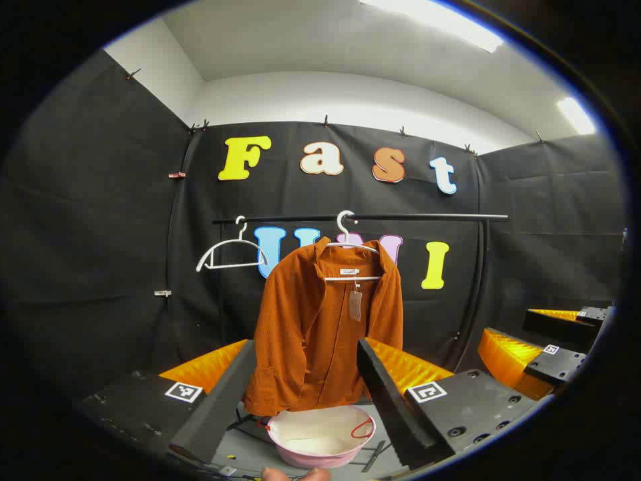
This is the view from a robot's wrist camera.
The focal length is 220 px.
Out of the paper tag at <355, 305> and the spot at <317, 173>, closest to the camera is the paper tag at <355, 305>.
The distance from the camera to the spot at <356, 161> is 113.8 centimetres.
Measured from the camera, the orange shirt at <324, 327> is 57.2 centimetres away.
